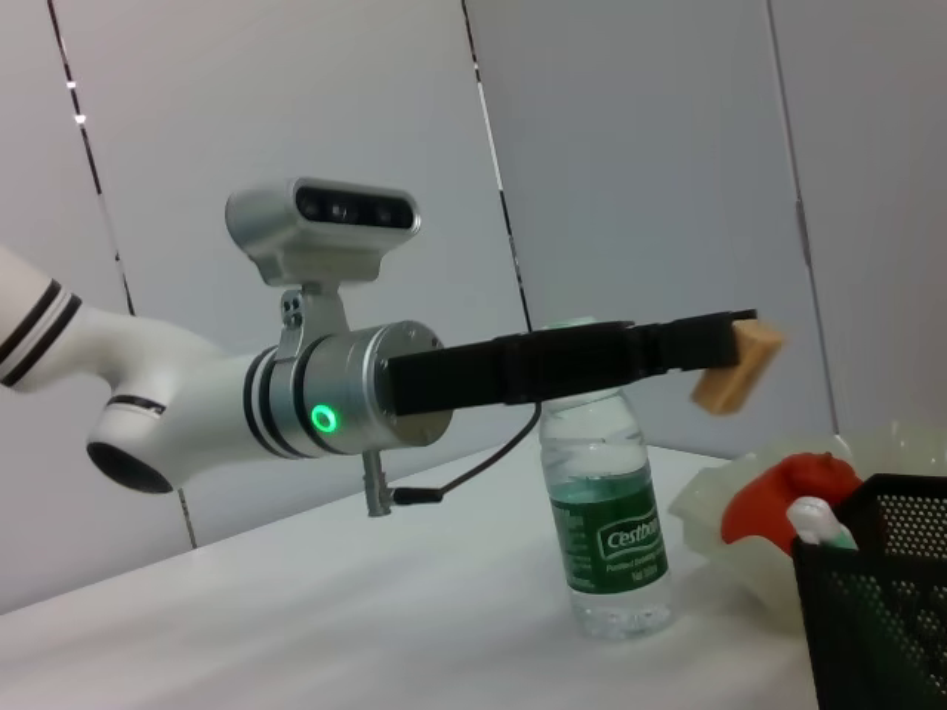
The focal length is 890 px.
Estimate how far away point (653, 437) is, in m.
0.879
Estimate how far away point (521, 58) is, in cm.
90.5
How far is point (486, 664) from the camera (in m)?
0.512
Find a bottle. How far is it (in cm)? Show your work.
Location: (597, 469)
Endpoints: (557, 525), (655, 506)
Span in the image = sqrt((655 - 557)**2 + (525 - 506)**2) = 100 px
Actual span ~ 5.6 cm
Depth = focal length * actual span / span in the image = 890 * 5.6 / 100 = 49.8 cm
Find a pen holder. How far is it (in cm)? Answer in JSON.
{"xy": [873, 599], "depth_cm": 29.8}
